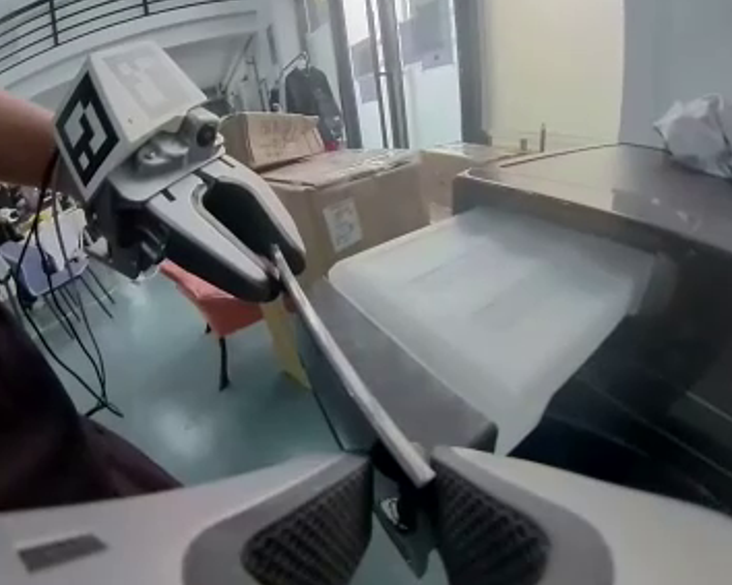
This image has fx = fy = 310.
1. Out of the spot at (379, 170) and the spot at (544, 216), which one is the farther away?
spot at (379, 170)
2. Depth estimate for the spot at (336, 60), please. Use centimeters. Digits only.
242.3
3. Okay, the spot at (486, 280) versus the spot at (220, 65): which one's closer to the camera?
spot at (486, 280)
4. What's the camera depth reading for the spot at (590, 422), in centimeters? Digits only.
20.5
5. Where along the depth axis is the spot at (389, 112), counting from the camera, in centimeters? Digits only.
214.8
